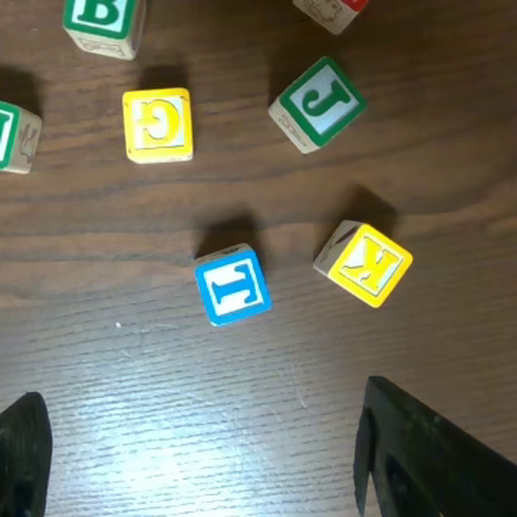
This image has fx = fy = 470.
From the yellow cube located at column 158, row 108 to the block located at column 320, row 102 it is 0.073 m.
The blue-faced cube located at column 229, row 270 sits 0.217 m from the camera.
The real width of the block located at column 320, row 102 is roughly 0.037 m.
